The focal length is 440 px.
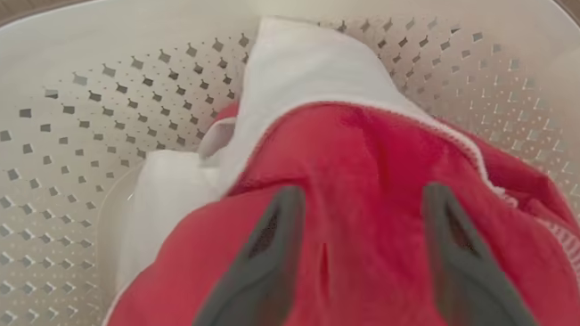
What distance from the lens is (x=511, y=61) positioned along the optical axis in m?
0.233

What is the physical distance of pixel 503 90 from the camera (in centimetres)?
24.6

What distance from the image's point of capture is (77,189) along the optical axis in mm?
247

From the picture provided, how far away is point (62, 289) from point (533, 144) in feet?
0.868

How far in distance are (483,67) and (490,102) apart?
0.024 metres

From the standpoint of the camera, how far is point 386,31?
0.800 ft

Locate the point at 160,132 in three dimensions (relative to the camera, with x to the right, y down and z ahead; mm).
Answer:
(-78, -19, 281)

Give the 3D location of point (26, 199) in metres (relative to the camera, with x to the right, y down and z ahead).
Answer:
(-0.120, 0.017, 0.216)

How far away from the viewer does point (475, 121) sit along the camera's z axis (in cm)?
26.9

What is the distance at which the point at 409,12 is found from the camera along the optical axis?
23.1cm

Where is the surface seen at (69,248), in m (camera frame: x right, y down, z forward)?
(-0.109, 0.043, 0.235)

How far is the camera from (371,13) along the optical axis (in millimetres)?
235

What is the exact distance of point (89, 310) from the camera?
234 millimetres

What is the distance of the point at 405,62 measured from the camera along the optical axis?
261 mm
